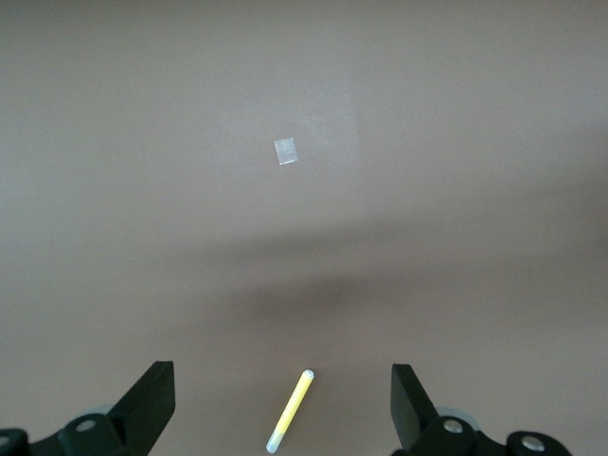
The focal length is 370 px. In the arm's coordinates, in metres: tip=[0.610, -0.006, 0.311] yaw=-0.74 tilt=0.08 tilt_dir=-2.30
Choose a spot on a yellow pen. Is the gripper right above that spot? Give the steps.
Yellow pen: at (307, 375)
Going straight down, the gripper lands at: (298, 238)
Error right in the picture ≈ 0.008 m
Error up in the picture ≈ -0.189 m
Picture right, in the arm's axes = (cos(yaw), sin(yaw)) = (cos(-0.74), sin(-0.74)) = (0.738, -0.674)
Picture up, in the arm's axes = (-sin(yaw), cos(yaw)) = (0.674, 0.738)
Move = error right × picture right + error up × picture up = 0.008 × (0.738, -0.674) + (-0.189) × (0.674, 0.738) = (-0.121, -0.145) m
Target = tip + move = (0.610, -0.006) + (-0.121, -0.145) = (0.489, -0.151) m
Length of the move = √((-0.121)² + (-0.145)²) = 0.189 m
Lined up (within 0.02 m)? 0.189 ≥ 0.02, so no
